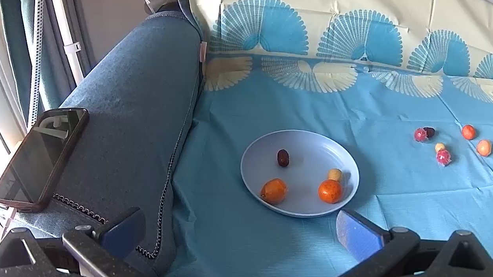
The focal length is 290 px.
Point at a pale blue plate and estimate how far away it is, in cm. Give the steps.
Position in the image: (313, 153)
Opposite edges: (241, 159), (357, 188)
Size in pixels = √((357 − 241)² + (188 − 159)²) = 120 px
Physical size ≈ 19.9 cm
Distance = focal length × physical size ÷ size in pixels = 290 × 19.9 ÷ 120 = 48.1 cm
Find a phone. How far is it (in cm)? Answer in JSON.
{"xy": [26, 183], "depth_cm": 24.4}
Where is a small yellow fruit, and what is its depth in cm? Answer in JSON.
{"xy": [335, 175], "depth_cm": 46.8}
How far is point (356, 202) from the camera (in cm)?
44.8
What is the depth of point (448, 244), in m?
0.076
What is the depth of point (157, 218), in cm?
35.9
